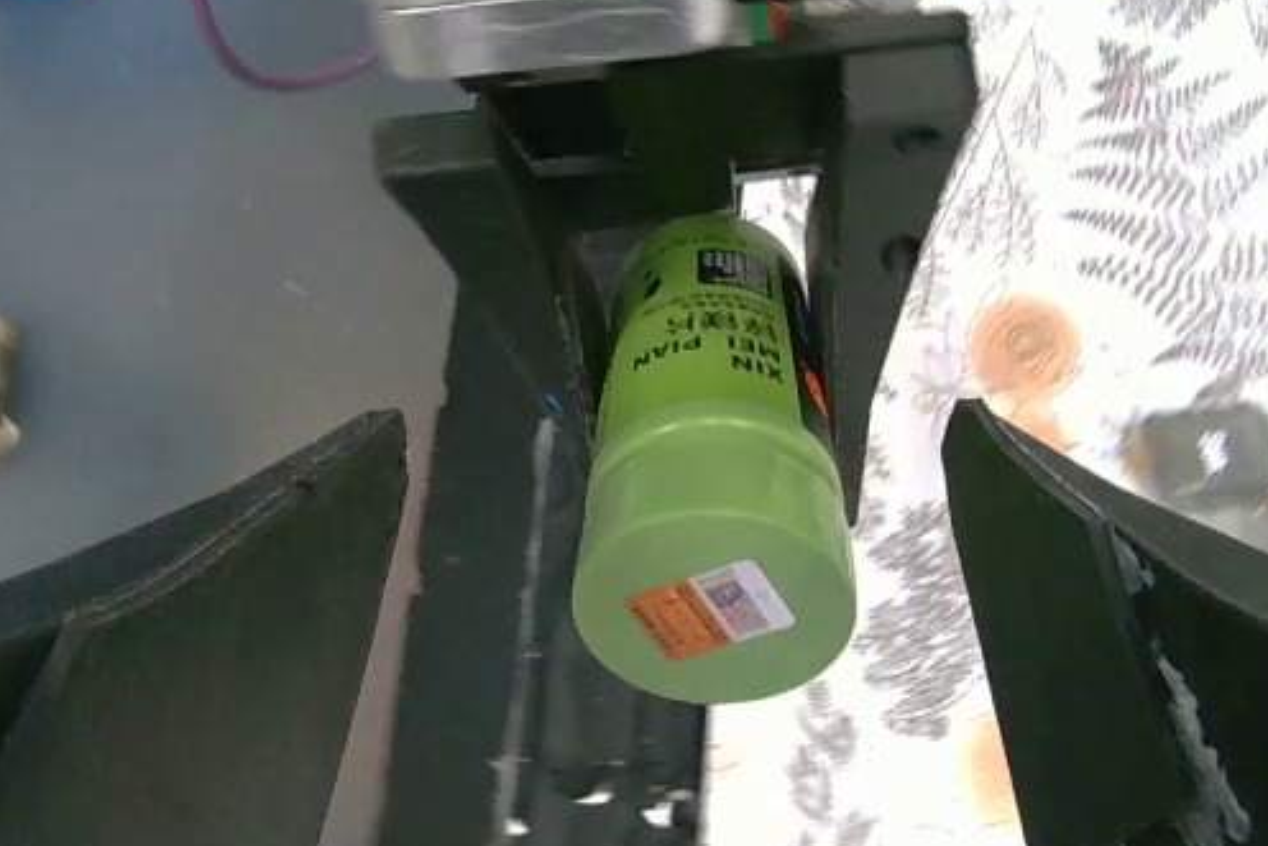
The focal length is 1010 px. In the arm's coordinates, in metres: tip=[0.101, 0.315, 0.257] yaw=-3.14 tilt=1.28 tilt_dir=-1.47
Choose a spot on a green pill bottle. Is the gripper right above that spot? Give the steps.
Green pill bottle: pixel (717, 573)
Where the gripper would land: (718, 465)
Offset right in the image ~ -0.002 m
Offset up in the image ~ -0.017 m
Image right, in the arm's axes = (cos(yaw), sin(yaw)) = (cos(-3.14), sin(-3.14)) = (-1.000, -0.002)
Image up, in the arm's axes = (-sin(yaw), cos(yaw)) = (0.002, -1.000)
Move = offset right * image right + offset up * image up = -0.002 * (-1.000, -0.002) + (-0.017) * (0.002, -1.000) = (0.002, 0.017) m
New position = tip + move = (0.101, 0.315) + (0.002, 0.017) = (0.103, 0.332) m
Distance to move = sqrt(0.002**2 + 0.017**2) = 0.017 m
Lined up (within 0.02 m)? 0.017 < 0.02, so yes
